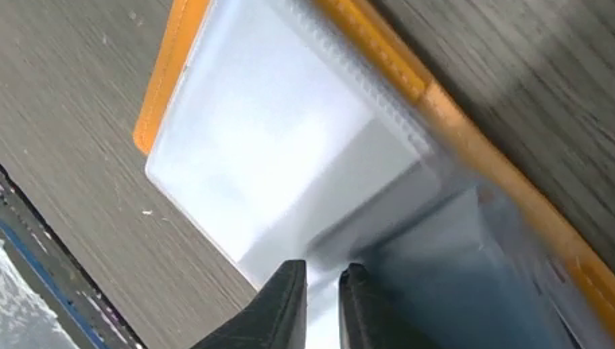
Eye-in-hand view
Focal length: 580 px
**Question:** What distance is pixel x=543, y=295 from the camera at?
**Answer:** About 10.2 cm

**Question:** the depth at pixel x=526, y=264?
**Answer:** About 10.3 cm

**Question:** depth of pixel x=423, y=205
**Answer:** About 11.3 cm

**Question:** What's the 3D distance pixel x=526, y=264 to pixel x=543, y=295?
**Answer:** About 0.6 cm

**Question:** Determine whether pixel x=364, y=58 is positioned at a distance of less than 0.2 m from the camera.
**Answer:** Yes

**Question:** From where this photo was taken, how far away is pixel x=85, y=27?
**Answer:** About 18.9 cm

